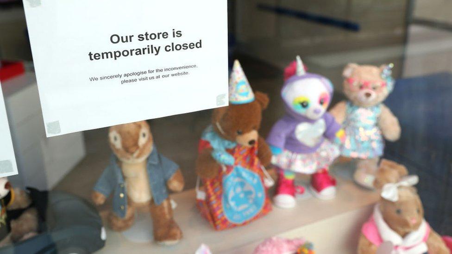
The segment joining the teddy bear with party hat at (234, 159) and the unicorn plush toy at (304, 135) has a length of 23 centimetres.
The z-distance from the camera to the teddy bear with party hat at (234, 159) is 179 centimetres.
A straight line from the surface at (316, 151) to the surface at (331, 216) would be 19 centimetres long.
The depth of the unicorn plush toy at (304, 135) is 189 centimetres.
